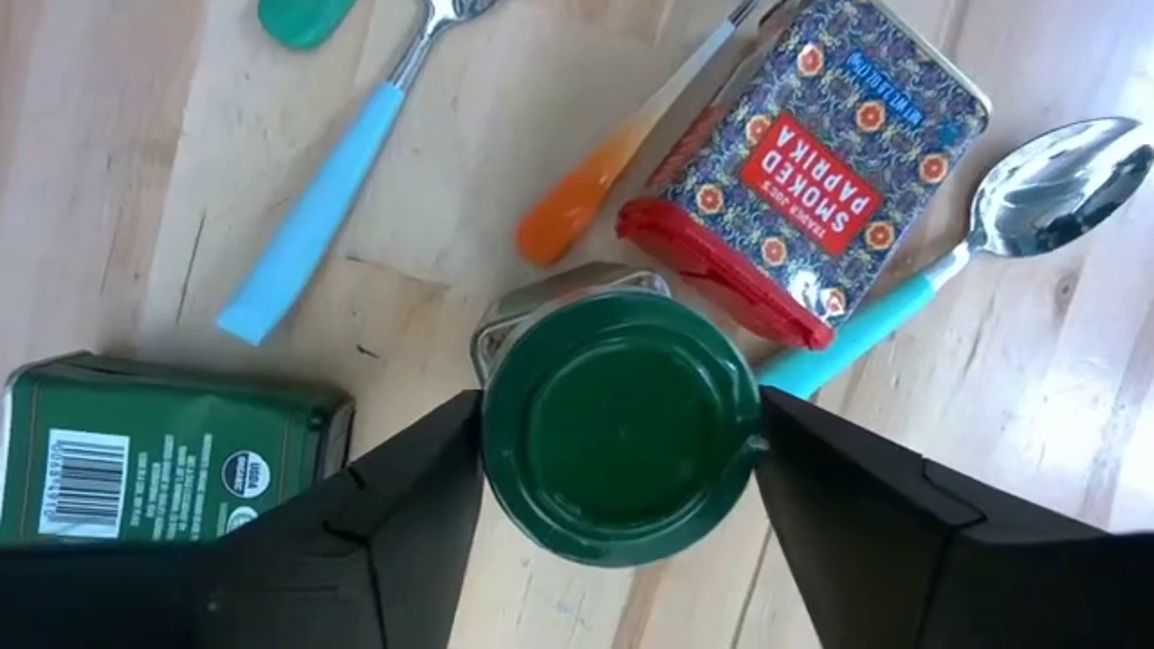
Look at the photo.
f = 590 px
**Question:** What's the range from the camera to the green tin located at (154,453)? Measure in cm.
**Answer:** It's roughly 15.8 cm from the lens.

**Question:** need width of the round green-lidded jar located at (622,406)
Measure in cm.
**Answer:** About 4.4 cm.

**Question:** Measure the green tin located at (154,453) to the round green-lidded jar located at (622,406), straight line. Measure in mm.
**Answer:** Somewhere around 141 mm.

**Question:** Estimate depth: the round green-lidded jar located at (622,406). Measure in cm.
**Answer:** Looks like 9.0 cm.

